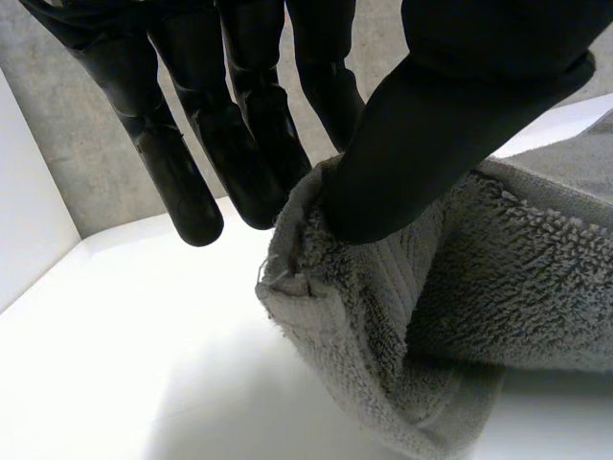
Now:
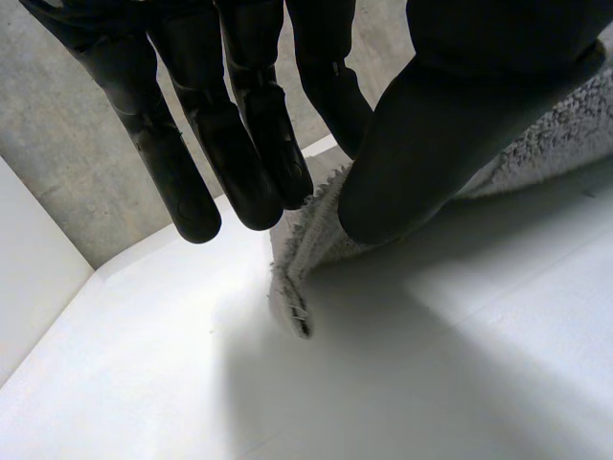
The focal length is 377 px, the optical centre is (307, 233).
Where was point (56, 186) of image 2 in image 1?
[66, 157]
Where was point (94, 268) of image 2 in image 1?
[81, 237]
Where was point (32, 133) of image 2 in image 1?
[57, 106]
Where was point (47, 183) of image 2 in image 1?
[59, 152]
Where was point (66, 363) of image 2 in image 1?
[48, 321]
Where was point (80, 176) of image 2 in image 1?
[91, 154]
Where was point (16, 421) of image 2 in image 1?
[1, 358]
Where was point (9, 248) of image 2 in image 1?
[14, 206]
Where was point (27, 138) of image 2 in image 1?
[52, 110]
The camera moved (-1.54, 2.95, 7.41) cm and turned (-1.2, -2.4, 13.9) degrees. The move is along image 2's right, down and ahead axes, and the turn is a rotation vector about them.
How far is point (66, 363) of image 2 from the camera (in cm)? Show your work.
Match in image 1: (48, 321)
Lens distortion: small
Without the rotation = (48, 321) rotated by (1.2, 2.4, -13.9) degrees = (98, 366)
Shift in x = 98 - 66 = 32 px
Pixels from centre = 98 - 307 = -209 px
Depth = (focal length · move right - pixels from centre · move ahead) / shift = (377 · (-1.54) - (-209) · 7.41) / 32 = (-580.58 - (-1548.69)) / 32 = 968.11 / 32 = 30.3 cm
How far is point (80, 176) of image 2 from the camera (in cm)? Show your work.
Match in image 1: (91, 154)
Lens distortion: small
Without the rotation = (91, 154) rotated by (1.2, 2.4, -13.9) degrees = (98, 199)
Shift in y = 199 - 176 = 23 px
Pixels from centre = 199 - 233 = -34 px
Depth = (focal length · move down - pixels from centre · move ahead) / shift = (377 · 2.95 - (-34) · 7.41) / 23 = (1112.15 - (-251.94)) / 23 = 1364.09 / 23 = 59.3 cm
